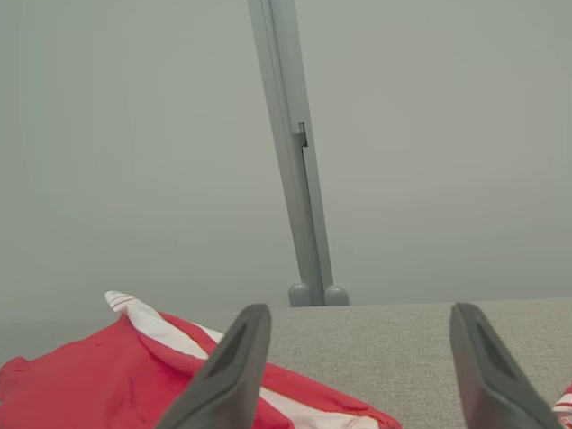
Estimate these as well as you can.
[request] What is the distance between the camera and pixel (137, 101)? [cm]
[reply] Looks like 73.0 cm.
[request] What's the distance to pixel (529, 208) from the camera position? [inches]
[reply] It's 23.9 in away.
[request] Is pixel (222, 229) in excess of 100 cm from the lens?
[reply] No
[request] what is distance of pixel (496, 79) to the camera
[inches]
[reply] About 22.4 in.
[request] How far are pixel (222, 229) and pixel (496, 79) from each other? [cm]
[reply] Roughly 47.3 cm in a straight line.
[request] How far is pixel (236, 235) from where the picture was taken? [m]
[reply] The depth is 0.767 m.
